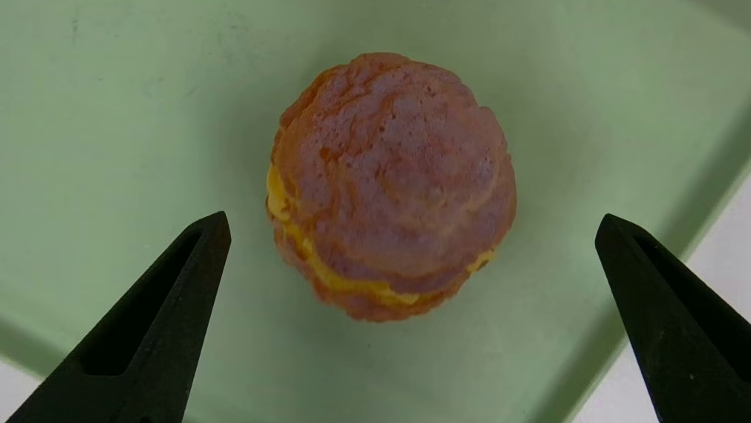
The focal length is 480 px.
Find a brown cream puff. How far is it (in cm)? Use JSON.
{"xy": [391, 182], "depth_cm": 11.1}
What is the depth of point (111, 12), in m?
0.166
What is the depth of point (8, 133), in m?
0.178
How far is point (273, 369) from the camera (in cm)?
18.8
